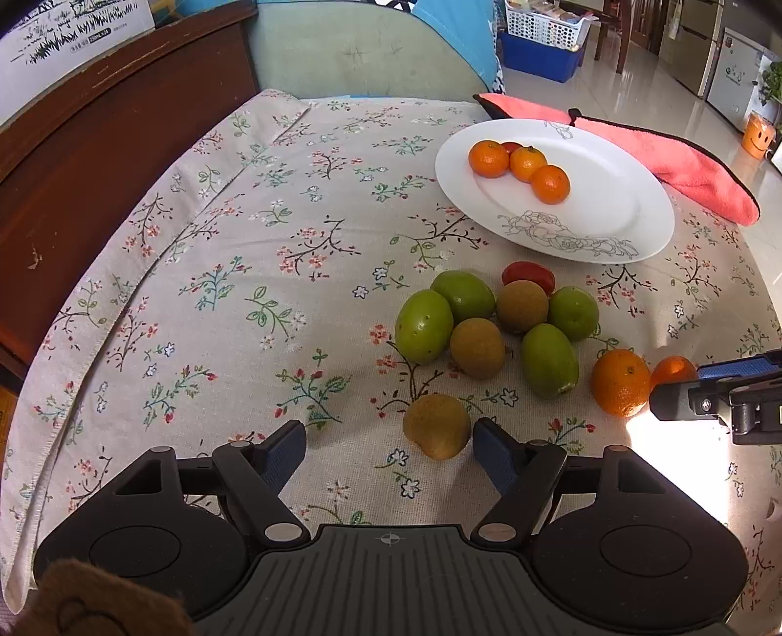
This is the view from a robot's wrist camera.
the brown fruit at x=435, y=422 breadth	2.9 centimeters.
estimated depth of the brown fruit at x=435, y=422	14.7 centimeters.
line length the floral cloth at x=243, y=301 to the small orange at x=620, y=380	21.7 centimeters.
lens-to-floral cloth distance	21.6 centimeters.
